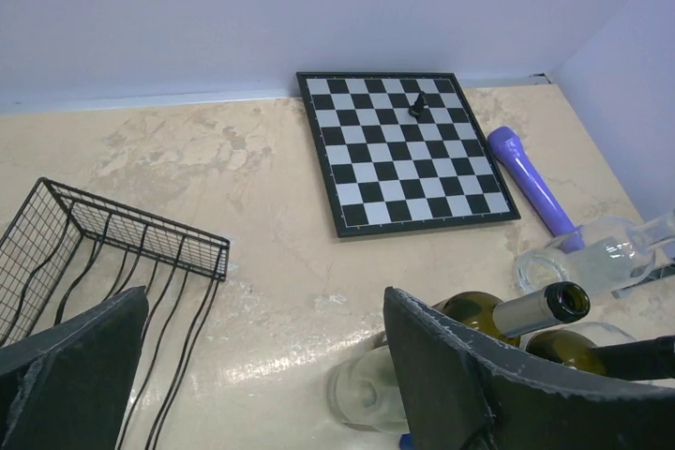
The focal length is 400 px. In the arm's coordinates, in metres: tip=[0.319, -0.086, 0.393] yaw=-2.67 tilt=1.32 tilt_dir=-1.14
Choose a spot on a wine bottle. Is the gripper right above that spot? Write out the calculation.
Wine bottle: at (554, 305)
Spot straight below the gripper: (224, 393)
Error right in the image ≈ 0.216 m
Error up in the image ≈ 0.036 m
Image right, in the arm's axes = (cos(yaw), sin(yaw)) = (cos(-2.67), sin(-2.67)) = (-0.891, -0.454)
Image up, in the arm's axes = (-sin(yaw), cos(yaw)) = (0.454, -0.891)
Move = error right × image right + error up × image up = 0.216 × (-0.891, -0.454) + 0.036 × (0.454, -0.891) = (-0.176, -0.130) m
New position = tip + move = (0.319, -0.086) + (-0.176, -0.130) = (0.143, -0.216) m
Distance to move = √((-0.176)² + (-0.130)²) = 0.219 m
Lined up (within 0.02 m)? 0.219 ≥ 0.02, so no
